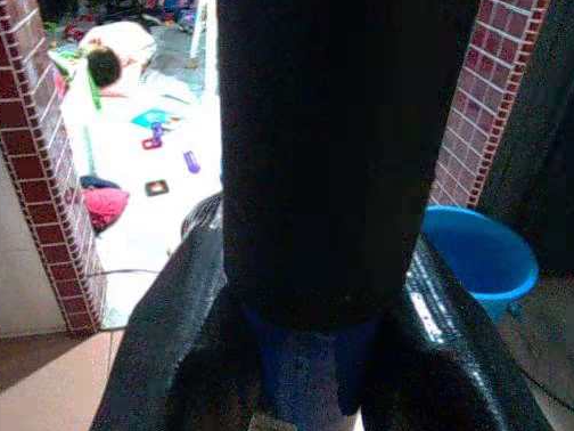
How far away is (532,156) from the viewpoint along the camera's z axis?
3.111 ft

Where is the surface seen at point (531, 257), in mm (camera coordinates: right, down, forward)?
(437, 73, 862)

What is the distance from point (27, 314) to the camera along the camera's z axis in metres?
0.931

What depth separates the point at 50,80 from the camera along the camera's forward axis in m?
0.777

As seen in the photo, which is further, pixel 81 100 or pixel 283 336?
pixel 81 100

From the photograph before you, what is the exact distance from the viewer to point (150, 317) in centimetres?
6.1

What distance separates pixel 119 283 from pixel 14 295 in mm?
242

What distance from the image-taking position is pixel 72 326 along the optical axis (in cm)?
96.5

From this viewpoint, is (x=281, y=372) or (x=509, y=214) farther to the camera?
(x=509, y=214)

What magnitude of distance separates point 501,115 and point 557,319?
1.636 feet

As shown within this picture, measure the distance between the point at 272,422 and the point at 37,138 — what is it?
30.17 inches

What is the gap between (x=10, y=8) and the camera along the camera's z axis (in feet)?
2.007

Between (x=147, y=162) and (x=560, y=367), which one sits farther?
(x=147, y=162)

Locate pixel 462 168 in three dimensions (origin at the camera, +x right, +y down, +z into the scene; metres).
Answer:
(0.377, -0.103, 1.013)

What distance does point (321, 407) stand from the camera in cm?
7.1

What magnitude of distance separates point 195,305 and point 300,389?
2.0cm

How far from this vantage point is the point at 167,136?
1.600m
